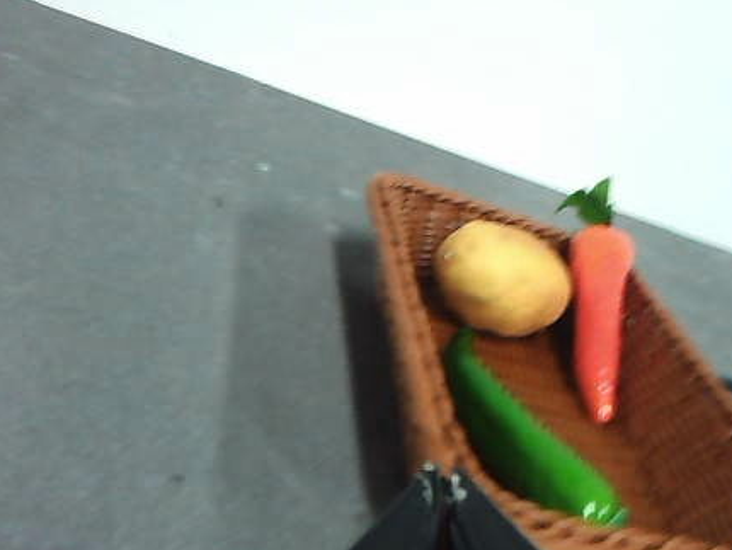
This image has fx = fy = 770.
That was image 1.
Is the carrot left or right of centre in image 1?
Right.
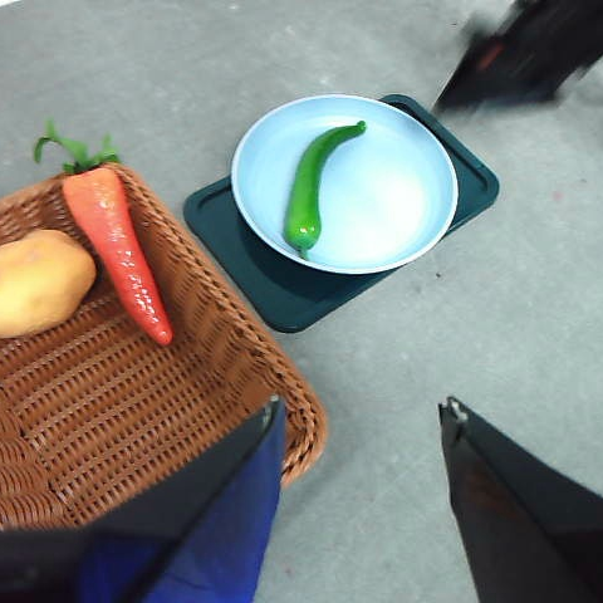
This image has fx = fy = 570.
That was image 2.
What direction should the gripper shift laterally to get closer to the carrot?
Left.
